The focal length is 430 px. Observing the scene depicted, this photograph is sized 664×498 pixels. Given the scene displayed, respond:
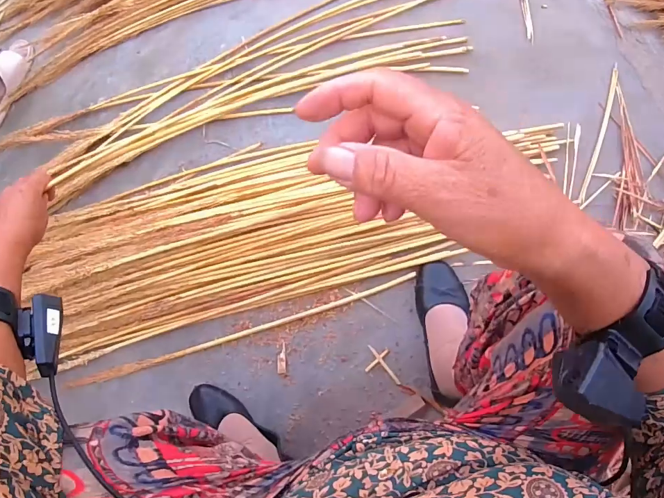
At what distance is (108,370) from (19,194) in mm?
426

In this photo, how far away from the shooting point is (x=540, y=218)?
0.167 meters

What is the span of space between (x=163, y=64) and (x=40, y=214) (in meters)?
0.488

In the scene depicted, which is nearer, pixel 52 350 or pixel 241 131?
pixel 52 350

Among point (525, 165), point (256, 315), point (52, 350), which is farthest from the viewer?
point (256, 315)

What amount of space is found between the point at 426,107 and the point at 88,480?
326mm

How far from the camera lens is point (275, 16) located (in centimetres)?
75.4

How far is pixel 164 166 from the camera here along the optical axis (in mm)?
711

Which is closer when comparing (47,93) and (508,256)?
(508,256)

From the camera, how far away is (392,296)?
0.686 m

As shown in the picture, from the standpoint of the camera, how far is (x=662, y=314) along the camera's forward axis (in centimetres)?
17.4

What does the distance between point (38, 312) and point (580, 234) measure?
0.397 metres

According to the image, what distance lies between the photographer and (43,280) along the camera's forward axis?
0.617 m

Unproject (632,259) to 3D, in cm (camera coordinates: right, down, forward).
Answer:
(15.4, 0.2, 18.0)

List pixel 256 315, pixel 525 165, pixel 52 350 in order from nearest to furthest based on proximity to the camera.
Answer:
pixel 525 165 < pixel 52 350 < pixel 256 315

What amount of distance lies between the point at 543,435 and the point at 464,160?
268 millimetres

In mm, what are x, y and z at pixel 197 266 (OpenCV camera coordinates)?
(-212, 27, 651)

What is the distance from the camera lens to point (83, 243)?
2.078 ft

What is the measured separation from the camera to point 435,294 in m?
0.653

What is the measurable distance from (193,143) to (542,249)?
656mm

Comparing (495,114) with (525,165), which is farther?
(495,114)

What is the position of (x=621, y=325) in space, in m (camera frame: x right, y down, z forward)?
(0.154, 0.037, 0.186)

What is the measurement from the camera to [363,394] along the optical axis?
668 mm
